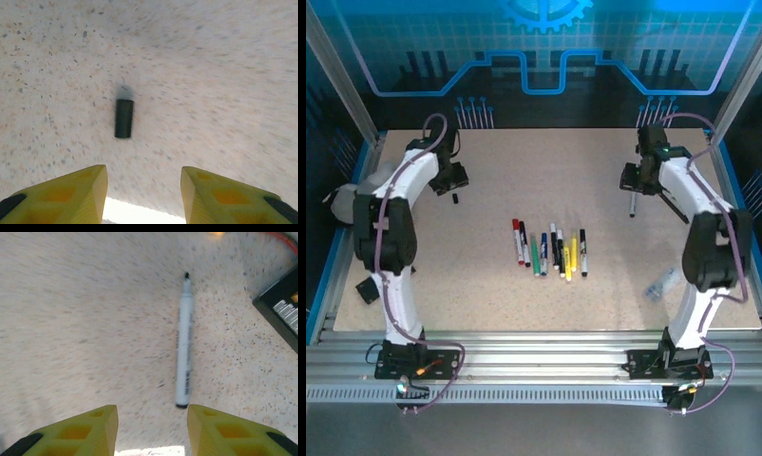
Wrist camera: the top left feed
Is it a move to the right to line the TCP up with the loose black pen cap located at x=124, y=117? No
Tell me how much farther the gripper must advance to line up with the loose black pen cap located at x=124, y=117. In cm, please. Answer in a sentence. In the gripper's forward direction, the gap from the tips to the loose black pen cap located at x=124, y=117 measures 6.4 cm.
